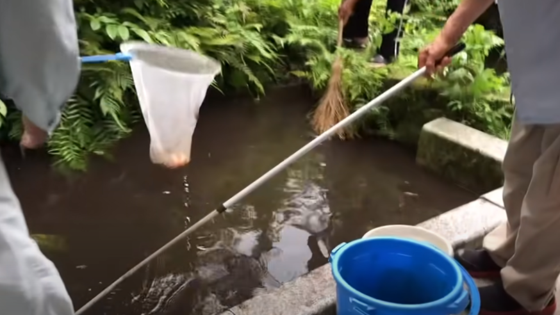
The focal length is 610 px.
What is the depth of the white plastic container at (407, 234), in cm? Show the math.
Edge pixels: (364, 233), (453, 252)
True size ≈ 34.7 cm
Size in pixels = sqrt((453 - 364)^2 + (252 - 233)^2) = 91 px
Depth = focal length * true size / size in pixels = 610 * 34.7 / 91 = 232.6 cm
